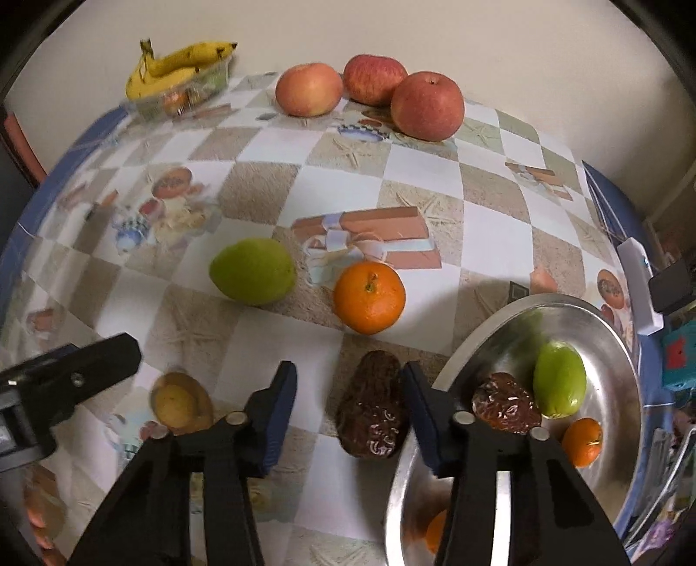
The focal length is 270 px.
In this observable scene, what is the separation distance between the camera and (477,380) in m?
0.138

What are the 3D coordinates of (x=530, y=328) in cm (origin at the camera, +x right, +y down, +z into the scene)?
(11.7, 1.8, 14.0)

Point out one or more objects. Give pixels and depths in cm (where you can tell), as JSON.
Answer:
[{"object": "green mango", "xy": [252, 270], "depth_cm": 13.3}, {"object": "dark brown avocado", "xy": [372, 407], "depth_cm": 11.4}, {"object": "white box", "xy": [640, 283]}, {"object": "orange", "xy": [369, 297], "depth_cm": 13.2}, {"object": "green fruit", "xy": [558, 379], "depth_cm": 11.5}, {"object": "brown fruit", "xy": [506, 402], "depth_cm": 11.4}]

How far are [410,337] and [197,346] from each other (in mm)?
133

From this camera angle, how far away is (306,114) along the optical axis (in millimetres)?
232

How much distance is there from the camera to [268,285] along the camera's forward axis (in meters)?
0.137

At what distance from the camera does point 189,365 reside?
14.4 cm

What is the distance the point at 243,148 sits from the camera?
0.212m

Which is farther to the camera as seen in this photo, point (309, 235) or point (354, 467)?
point (309, 235)

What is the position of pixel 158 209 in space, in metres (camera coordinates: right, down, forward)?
(-0.172, -0.082, 0.190)

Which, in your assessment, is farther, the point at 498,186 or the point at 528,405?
the point at 498,186

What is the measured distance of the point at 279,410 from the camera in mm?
88

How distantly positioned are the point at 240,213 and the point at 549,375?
0.785 ft

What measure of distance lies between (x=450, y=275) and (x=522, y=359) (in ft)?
0.251

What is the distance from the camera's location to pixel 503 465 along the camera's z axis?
2.44 inches

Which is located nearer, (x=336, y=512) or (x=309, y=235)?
(x=336, y=512)

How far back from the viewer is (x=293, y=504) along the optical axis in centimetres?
11.6

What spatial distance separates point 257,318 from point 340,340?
0.053 metres
